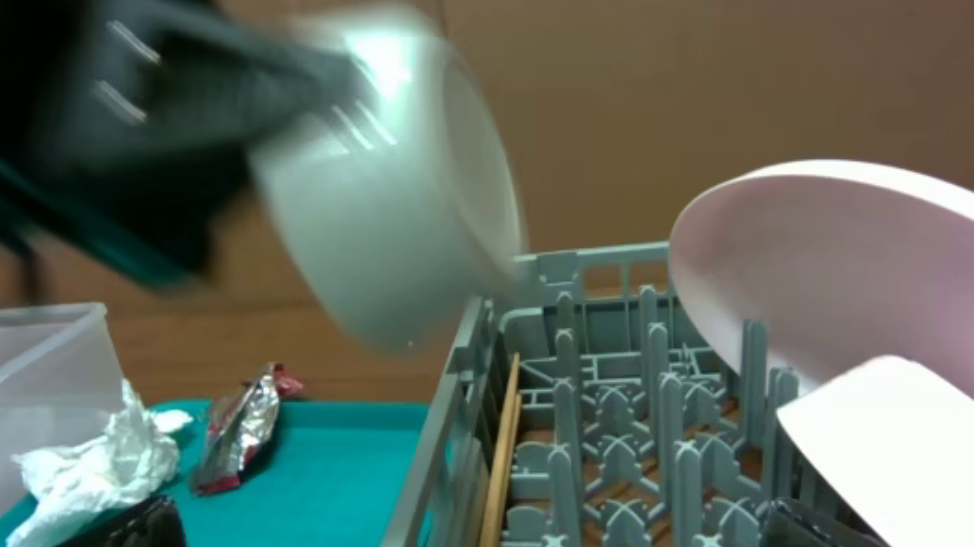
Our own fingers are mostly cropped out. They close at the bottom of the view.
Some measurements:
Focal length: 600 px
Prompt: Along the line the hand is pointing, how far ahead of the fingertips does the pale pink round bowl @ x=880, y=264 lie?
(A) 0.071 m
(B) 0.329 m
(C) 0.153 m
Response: (C) 0.153 m

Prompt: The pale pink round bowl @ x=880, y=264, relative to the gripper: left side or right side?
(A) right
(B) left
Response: (A) right

